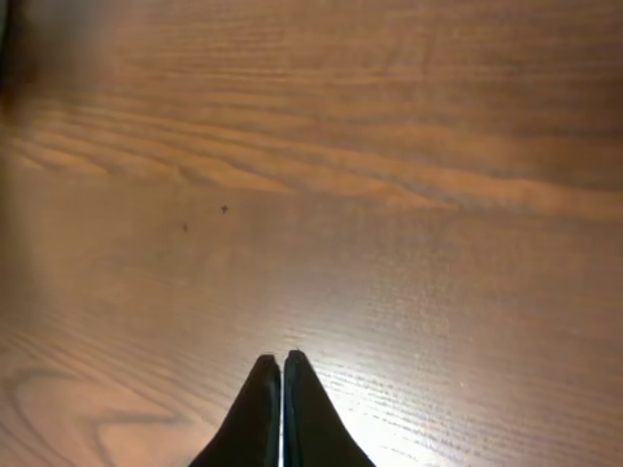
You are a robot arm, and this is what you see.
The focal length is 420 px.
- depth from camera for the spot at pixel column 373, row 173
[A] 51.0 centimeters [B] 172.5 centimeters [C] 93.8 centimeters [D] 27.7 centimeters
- D
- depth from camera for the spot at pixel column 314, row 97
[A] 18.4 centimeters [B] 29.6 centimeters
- B
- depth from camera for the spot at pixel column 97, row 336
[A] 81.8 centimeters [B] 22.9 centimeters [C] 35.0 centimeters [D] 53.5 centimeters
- C
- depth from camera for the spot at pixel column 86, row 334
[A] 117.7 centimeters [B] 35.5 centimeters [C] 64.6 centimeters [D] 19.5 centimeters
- B
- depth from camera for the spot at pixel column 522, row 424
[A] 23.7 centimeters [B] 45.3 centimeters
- A
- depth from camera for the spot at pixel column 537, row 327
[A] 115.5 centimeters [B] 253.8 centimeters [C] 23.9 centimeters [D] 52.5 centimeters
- C
